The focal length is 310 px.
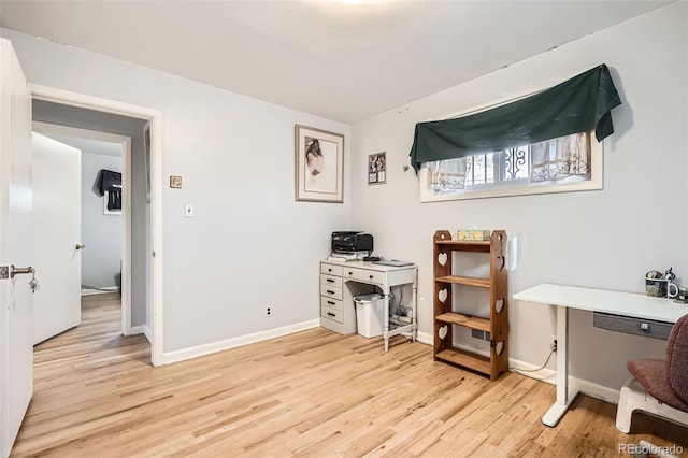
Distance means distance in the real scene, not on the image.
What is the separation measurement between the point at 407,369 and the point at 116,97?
3202 millimetres

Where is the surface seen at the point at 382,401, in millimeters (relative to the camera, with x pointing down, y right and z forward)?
(1157, 256, 2092)

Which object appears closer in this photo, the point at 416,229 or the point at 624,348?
the point at 624,348

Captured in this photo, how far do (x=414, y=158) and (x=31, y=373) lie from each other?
11.3ft

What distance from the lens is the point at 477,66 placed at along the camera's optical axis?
2.55 meters

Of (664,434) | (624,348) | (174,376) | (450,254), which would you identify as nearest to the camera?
(664,434)

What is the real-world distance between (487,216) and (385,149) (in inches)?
55.7

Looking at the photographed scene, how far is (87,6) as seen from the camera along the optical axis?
6.12 feet

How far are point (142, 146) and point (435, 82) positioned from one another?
321cm

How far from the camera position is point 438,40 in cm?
218

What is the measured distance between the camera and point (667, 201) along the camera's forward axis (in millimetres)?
1884

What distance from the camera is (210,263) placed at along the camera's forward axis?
293cm

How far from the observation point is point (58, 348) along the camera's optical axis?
9.94 feet

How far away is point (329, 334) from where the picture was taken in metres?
3.41

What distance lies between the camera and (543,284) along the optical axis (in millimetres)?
2334

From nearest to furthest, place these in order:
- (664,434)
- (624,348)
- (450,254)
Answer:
(664,434)
(624,348)
(450,254)

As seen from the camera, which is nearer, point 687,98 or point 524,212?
point 687,98

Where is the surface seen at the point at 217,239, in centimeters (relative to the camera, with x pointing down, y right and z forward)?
(10, -120, 296)

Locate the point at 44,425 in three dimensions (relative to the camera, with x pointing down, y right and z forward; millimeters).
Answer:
(1163, -1775, 1850)

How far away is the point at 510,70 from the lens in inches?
101

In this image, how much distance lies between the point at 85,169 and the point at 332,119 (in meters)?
4.75

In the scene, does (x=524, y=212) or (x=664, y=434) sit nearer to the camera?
(x=664, y=434)

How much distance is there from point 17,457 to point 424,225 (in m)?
3.18
